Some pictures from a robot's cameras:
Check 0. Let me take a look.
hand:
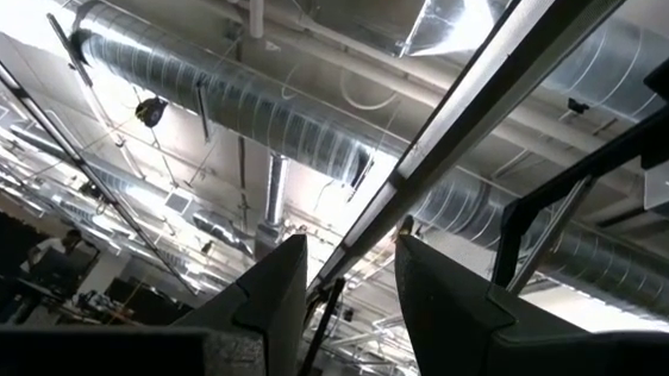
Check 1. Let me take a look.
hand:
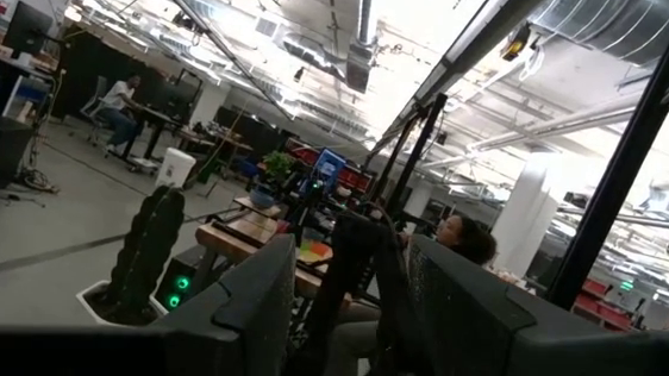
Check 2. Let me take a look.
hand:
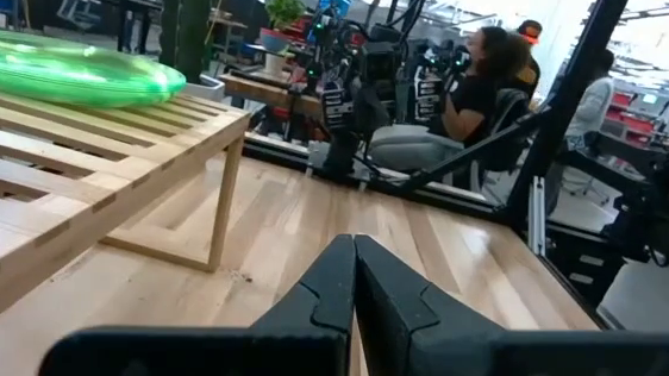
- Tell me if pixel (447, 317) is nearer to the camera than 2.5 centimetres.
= no
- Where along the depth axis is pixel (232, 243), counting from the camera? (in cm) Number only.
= 46
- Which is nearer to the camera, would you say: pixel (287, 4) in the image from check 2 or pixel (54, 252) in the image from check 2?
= pixel (54, 252) in the image from check 2
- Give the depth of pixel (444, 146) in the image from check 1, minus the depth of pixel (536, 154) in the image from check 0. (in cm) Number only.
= 329
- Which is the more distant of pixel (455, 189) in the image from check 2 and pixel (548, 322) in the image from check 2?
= pixel (455, 189) in the image from check 2
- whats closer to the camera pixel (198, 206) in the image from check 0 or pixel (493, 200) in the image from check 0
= pixel (493, 200) in the image from check 0
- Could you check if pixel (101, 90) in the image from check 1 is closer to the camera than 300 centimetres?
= no
